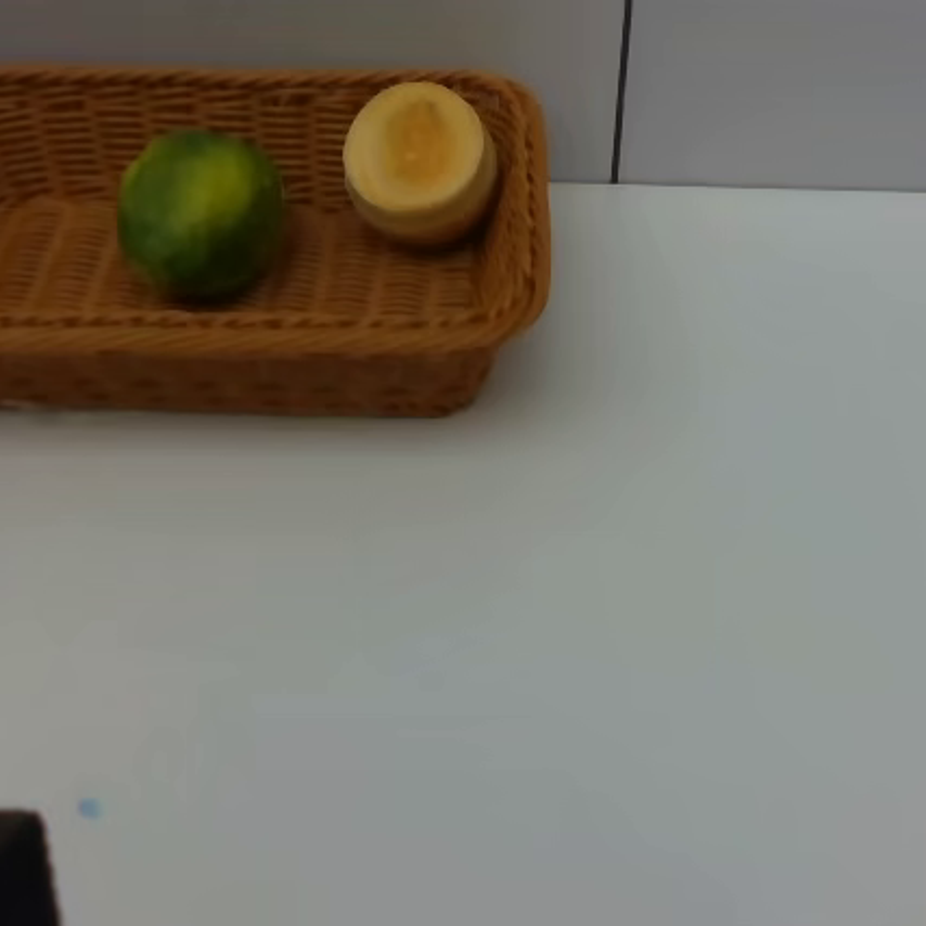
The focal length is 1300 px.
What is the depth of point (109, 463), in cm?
51.7
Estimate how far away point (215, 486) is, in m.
0.509
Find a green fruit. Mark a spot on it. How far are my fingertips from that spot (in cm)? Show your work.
Where the fingertips would meet: pixel (579, 864), depth ≈ 12.0 cm
Green fruit: pixel (202, 215), depth ≈ 53.6 cm
Forward = object depth - fingertip depth = 53.6 - 12.0 = 41.6 cm
Right of the fingertips ≈ -13.8 cm
Down from the fingertips ≈ -15.9 cm
Total distance = √(forward² + right² + down²) = √(41.6² + (-13.8)² + (-15.9)²) = 46.6 cm
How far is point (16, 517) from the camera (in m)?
0.497
